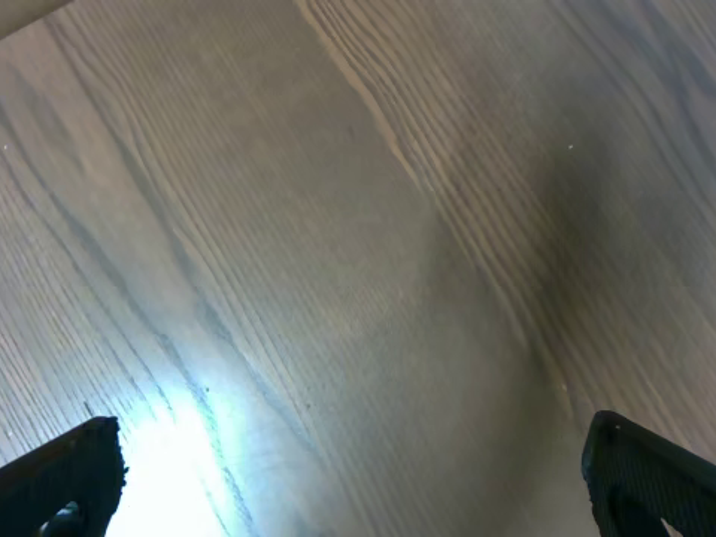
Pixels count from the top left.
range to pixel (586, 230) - 41.0 cm.
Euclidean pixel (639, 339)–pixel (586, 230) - 9.8 cm.
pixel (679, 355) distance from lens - 40.3 cm.
